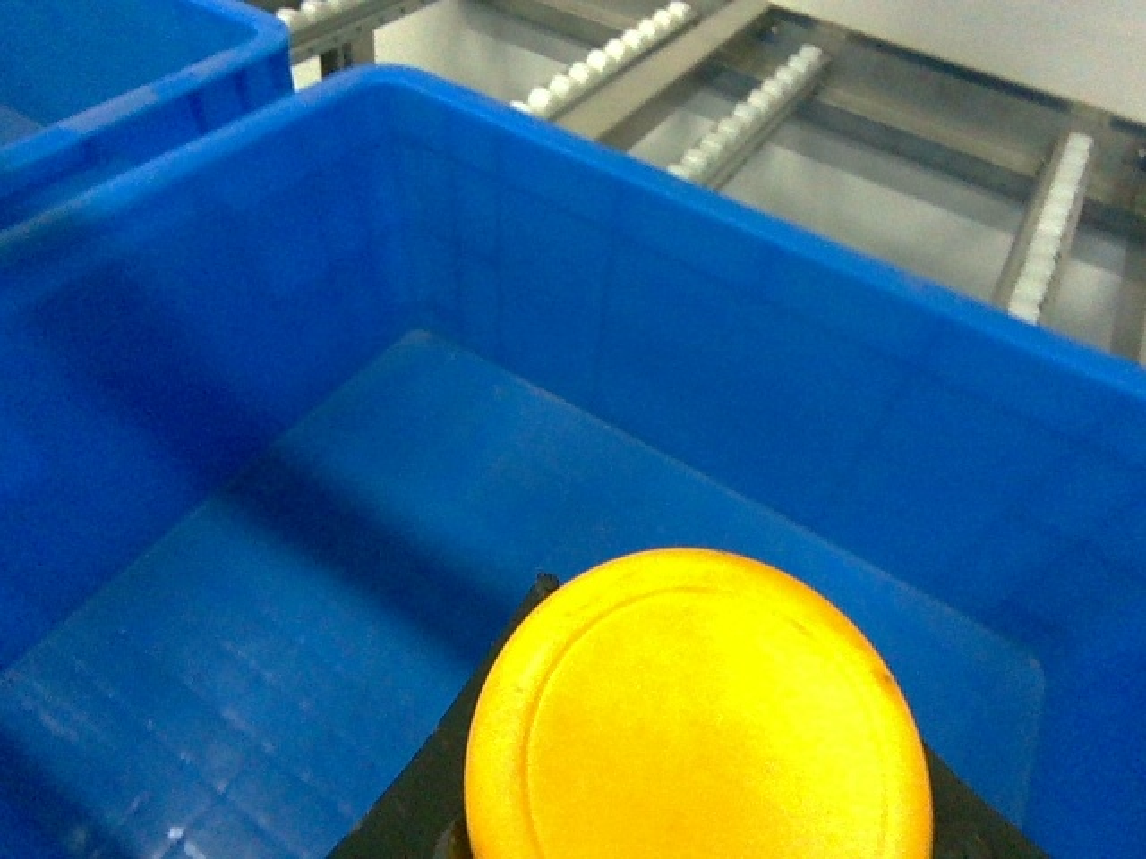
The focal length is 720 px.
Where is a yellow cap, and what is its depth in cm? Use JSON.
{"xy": [697, 718], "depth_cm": 6.1}
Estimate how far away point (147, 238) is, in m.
0.274
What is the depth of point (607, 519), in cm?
38.3
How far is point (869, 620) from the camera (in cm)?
35.5
